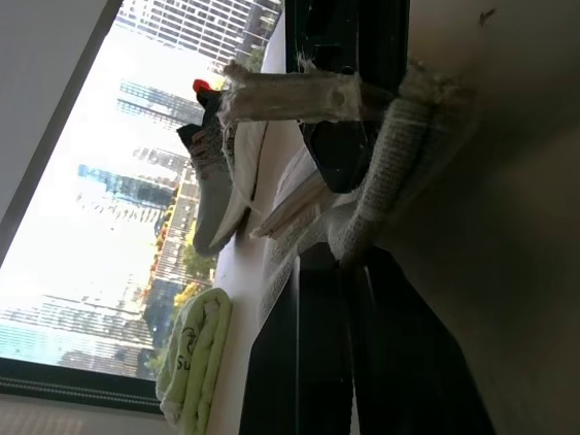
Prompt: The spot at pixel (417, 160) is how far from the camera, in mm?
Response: It's about 68 millimeters away.

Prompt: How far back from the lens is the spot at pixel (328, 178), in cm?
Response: I'd estimate 11.2 centimeters.

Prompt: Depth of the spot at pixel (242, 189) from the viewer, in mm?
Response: 502 millimeters.

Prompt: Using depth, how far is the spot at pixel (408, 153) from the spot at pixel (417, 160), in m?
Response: Somewhere around 0.002 meters.

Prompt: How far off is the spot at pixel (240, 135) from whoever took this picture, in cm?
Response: Approximately 51.3 centimeters.

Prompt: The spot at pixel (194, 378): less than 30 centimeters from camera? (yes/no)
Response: no

